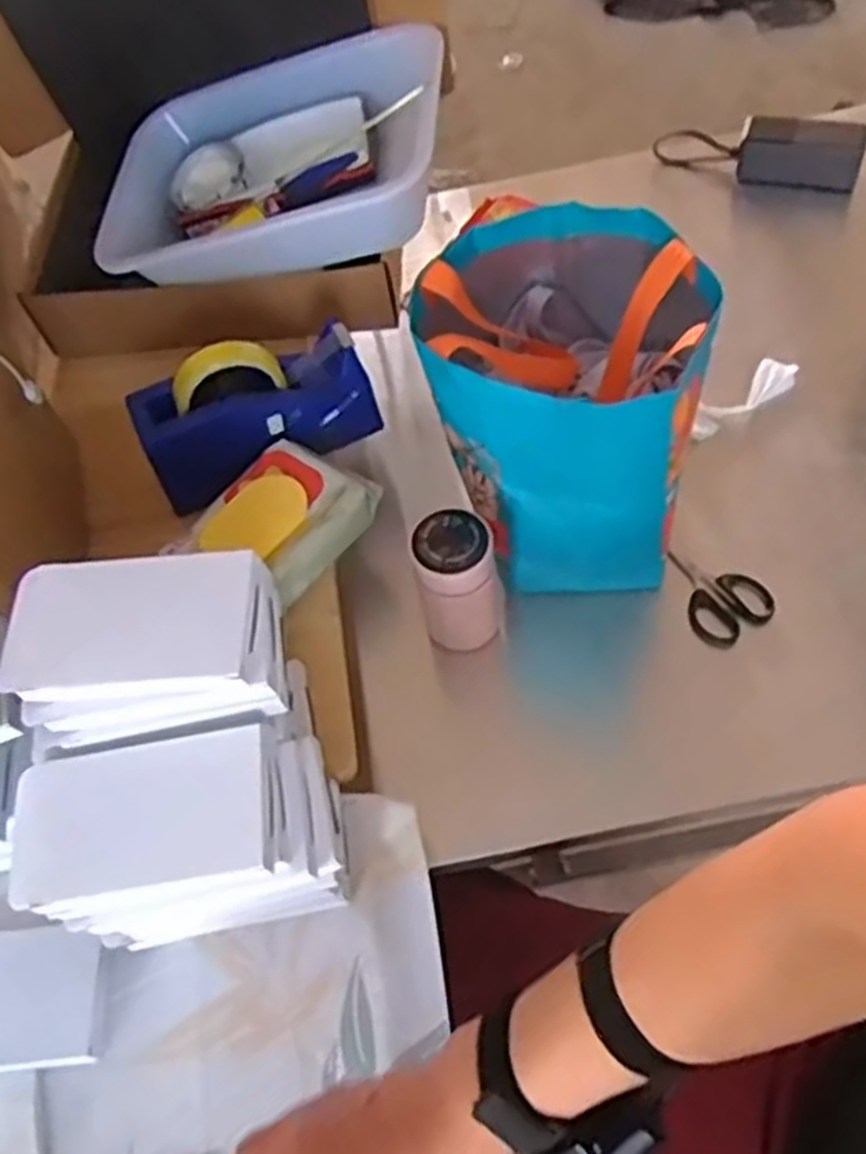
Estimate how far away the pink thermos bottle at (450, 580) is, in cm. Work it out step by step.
Edge pixels: (443, 509), (472, 652)
Physical span ≈ 11.6 cm
Apparent span = sqrt((472 - 443)^2 + (652 - 509)^2) = 146 px
Focal length ≈ 910 px
Distance from the camera = focal length * physical span / apparent span = 910 * 11.6 / 146 = 72.3 cm
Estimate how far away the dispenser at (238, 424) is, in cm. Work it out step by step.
Edge pixels: (148, 460), (364, 367)
Physical span ≈ 20.2 cm
Apparent span = sqrt((364 - 148)^2 + (460 - 367)^2) = 235 px
Distance from the camera = focal length * physical span / apparent span = 910 * 20.2 / 235 = 78.2 cm
